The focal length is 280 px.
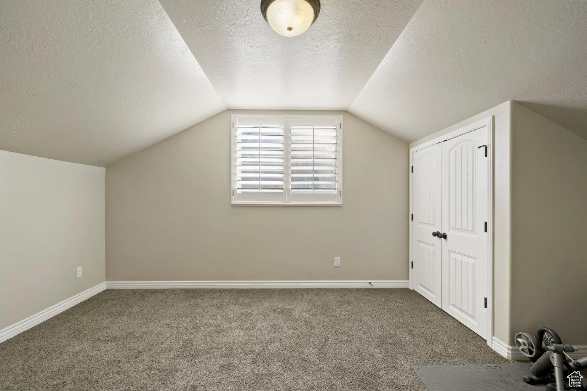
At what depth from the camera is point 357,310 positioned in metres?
3.12

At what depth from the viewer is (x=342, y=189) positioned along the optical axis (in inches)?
152

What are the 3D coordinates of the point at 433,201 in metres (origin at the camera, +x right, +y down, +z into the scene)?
(1.67, 0.07, 3.30)

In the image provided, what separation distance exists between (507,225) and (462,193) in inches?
24.1

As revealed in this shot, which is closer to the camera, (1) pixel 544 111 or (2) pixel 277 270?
(1) pixel 544 111

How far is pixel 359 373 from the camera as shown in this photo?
2002 mm

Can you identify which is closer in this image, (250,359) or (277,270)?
(250,359)

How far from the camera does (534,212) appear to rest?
2.20 meters

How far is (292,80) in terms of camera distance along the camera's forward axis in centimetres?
291

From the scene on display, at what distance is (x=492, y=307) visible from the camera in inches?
92.0

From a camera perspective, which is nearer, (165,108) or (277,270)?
(165,108)

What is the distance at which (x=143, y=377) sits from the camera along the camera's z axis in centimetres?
194

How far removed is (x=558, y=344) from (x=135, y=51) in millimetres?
3528

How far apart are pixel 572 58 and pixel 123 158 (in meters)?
4.58

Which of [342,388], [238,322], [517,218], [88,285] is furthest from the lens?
[88,285]

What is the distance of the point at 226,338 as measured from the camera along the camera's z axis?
249 centimetres

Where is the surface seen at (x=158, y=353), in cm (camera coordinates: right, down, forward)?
(-110, 128, 224)

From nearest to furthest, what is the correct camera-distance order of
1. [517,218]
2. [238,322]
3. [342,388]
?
[342,388] → [517,218] → [238,322]

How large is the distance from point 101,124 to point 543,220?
4.05 m

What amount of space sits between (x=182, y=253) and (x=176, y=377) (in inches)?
81.9

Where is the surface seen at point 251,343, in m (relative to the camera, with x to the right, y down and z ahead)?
(-0.36, 1.29, 2.40)

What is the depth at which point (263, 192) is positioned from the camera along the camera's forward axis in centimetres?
386

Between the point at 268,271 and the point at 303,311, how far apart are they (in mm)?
925
